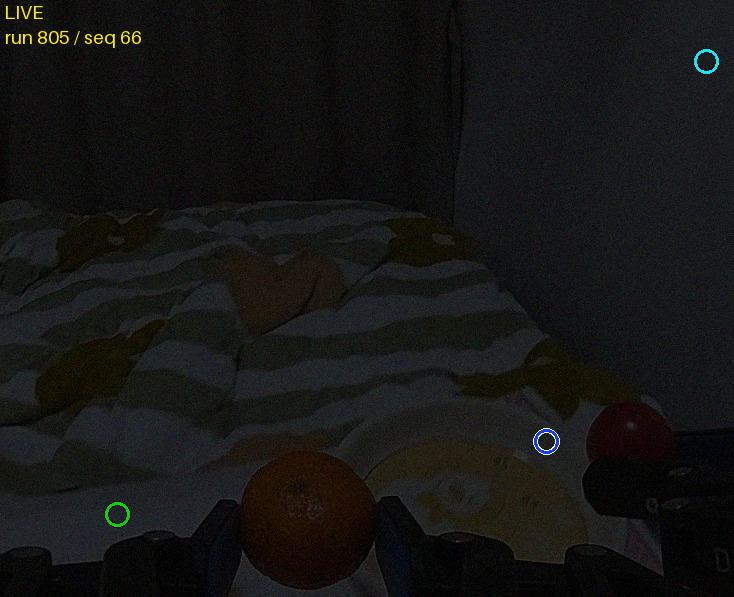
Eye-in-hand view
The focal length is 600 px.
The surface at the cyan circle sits 73.4 centimeters from the camera.
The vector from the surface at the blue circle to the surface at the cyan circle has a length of 65.9 centimeters.
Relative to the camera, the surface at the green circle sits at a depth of 36.5 centimeters.
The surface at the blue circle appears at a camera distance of 43.3 centimeters.
